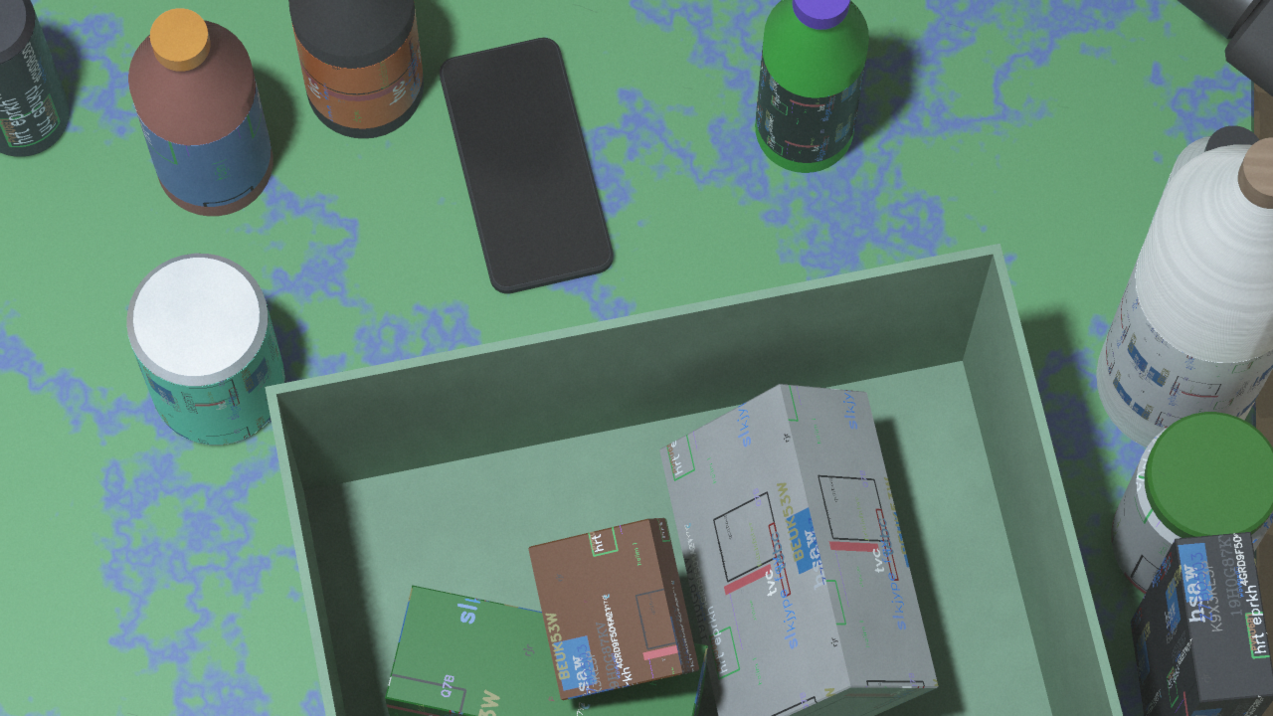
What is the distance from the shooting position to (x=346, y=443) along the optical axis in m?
1.87

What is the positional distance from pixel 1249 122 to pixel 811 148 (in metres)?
0.26

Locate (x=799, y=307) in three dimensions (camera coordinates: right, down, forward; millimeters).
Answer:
(84, -26, 1814)

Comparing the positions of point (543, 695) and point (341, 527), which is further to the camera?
point (341, 527)

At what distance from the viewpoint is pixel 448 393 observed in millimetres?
1826

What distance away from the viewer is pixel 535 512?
6.320 ft

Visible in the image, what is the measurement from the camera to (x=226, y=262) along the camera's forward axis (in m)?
1.86

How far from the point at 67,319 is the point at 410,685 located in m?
0.32

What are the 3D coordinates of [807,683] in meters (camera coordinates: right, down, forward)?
(0.087, 0.166, 1.800)

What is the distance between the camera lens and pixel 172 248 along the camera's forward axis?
77.89 inches

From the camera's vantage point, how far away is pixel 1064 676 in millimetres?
1831

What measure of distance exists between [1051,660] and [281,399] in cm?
42.9

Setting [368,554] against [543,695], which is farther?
[368,554]

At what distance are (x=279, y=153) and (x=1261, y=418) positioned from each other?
107.5 cm

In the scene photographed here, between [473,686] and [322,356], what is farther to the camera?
[322,356]

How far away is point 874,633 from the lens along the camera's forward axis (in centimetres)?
180.5

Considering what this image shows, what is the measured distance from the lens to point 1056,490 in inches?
69.20
